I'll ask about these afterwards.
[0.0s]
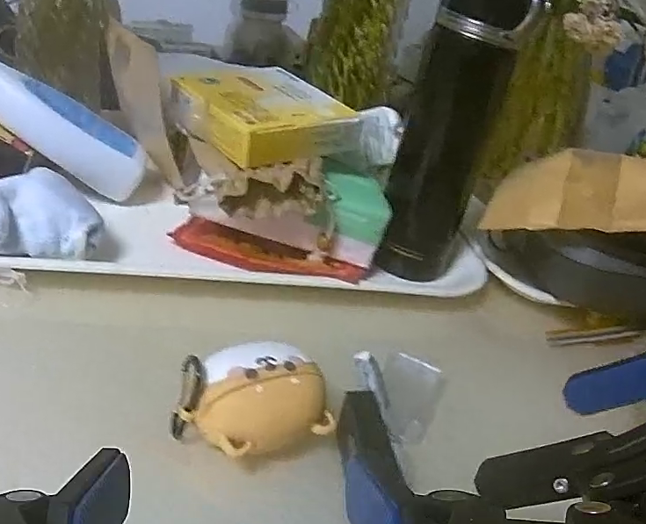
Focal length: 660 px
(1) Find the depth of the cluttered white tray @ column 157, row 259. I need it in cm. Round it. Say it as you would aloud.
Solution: forty-four centimetres
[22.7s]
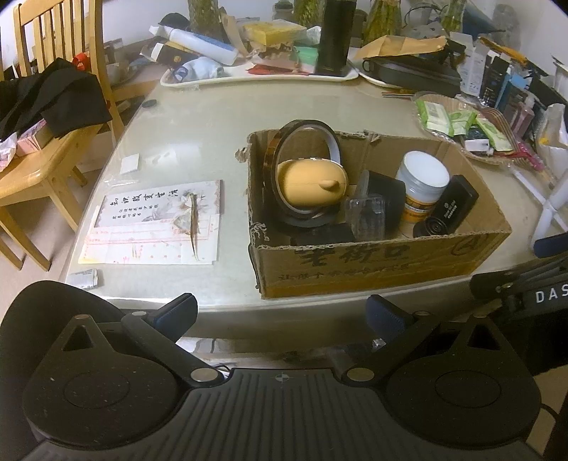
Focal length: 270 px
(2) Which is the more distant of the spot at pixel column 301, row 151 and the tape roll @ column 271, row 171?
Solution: the spot at pixel column 301, row 151
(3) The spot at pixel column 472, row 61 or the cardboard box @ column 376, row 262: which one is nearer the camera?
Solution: the cardboard box @ column 376, row 262
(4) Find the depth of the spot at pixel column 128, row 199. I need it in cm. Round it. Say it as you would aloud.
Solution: twenty-eight centimetres
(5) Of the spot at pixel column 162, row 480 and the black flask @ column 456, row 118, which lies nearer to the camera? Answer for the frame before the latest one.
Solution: the spot at pixel column 162, row 480
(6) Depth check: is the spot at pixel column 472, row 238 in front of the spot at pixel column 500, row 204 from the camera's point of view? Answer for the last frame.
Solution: yes
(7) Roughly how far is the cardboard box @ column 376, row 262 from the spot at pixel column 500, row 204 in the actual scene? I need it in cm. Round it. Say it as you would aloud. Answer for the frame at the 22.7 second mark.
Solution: thirty-one centimetres
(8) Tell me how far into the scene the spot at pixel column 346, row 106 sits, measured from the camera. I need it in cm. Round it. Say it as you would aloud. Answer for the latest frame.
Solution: forty-two centimetres
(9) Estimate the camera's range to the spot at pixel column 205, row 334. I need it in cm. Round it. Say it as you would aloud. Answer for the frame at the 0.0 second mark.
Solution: thirty-eight centimetres
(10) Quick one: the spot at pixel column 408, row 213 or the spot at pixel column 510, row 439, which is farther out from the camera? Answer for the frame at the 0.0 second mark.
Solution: the spot at pixel column 408, row 213
